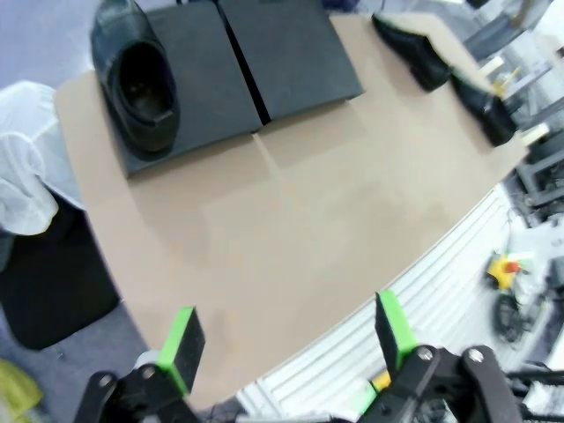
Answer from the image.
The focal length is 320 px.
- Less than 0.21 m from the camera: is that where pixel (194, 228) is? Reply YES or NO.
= NO
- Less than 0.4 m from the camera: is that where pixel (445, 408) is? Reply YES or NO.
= NO
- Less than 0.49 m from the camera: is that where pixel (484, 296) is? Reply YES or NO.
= NO
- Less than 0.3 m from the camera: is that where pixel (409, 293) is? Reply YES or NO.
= NO
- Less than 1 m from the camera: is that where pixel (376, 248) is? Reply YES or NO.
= YES
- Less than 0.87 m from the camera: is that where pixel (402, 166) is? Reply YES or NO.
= YES
